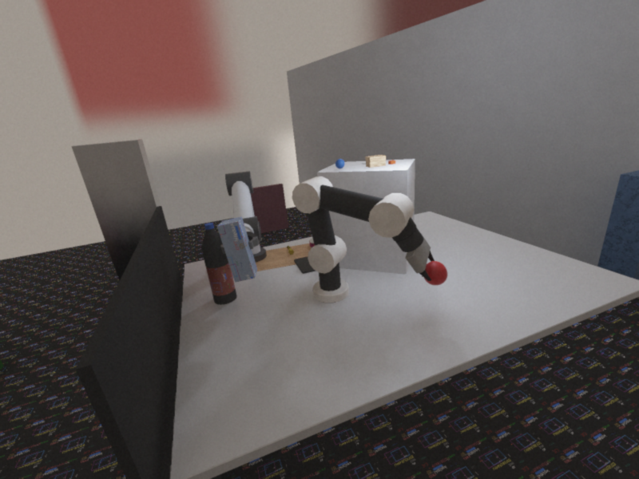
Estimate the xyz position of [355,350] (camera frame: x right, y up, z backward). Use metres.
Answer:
(0.102, -0.318, -0.890)

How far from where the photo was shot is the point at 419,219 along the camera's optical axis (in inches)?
75.52

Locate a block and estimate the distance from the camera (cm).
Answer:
(375, 160), 125.1 cm

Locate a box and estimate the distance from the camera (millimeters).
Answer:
(237, 249), 946 millimeters

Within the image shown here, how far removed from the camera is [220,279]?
1.15 meters

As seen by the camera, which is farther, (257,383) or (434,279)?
(434,279)

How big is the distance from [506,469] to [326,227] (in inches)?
55.27

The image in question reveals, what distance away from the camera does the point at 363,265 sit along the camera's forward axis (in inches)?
52.91

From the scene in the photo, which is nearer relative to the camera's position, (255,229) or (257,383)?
(257,383)

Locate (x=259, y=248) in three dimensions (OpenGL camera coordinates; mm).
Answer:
(-302, -46, -1561)

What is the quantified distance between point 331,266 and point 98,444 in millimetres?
1749

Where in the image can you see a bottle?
(217,267)

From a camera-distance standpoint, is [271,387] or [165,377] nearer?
[271,387]

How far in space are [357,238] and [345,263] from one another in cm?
13.4

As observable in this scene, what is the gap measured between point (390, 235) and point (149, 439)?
28.84 inches

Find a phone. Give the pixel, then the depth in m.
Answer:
(303, 265), 1.432 m

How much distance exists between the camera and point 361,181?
1213 millimetres

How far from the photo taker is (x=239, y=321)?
1077mm

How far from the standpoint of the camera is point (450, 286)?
46.03 inches

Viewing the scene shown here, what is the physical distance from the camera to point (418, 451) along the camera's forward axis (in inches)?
59.95

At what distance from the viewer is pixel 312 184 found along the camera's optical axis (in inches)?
39.69
